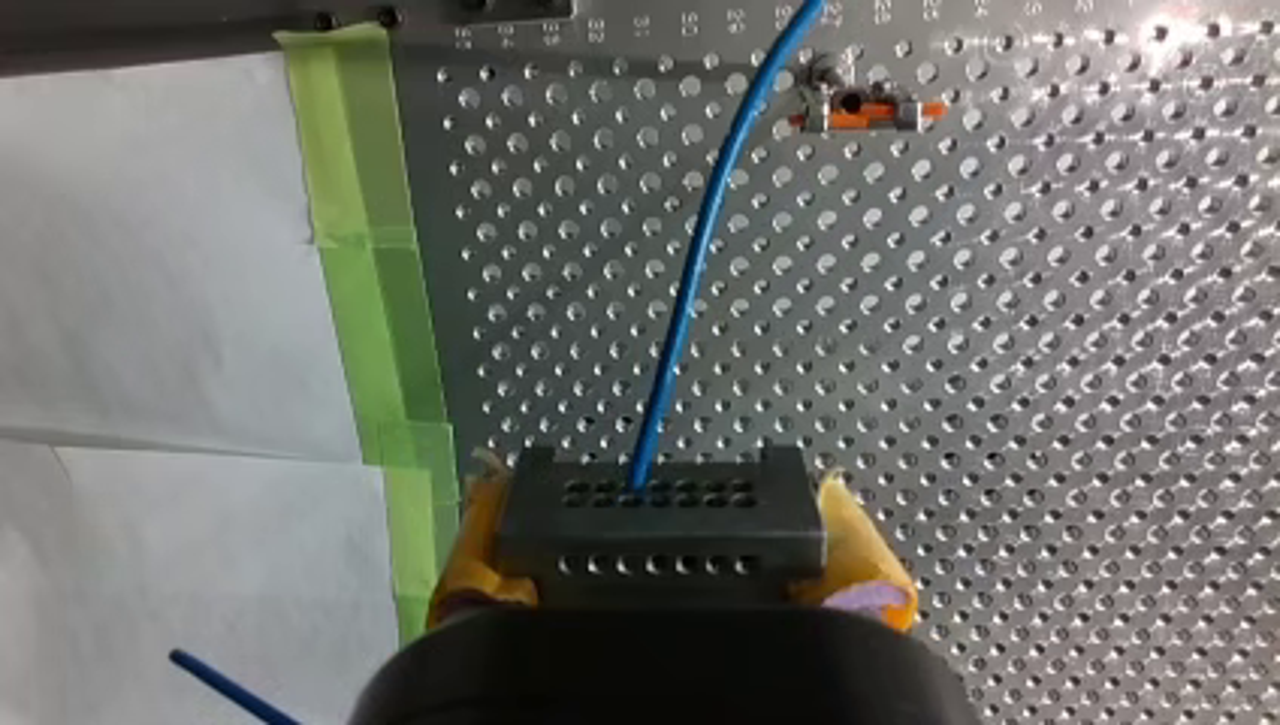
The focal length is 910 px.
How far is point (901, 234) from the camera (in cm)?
41.0
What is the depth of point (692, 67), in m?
0.40
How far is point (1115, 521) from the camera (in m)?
0.45
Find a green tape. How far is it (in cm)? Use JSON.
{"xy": [339, 61], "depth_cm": 41.2}
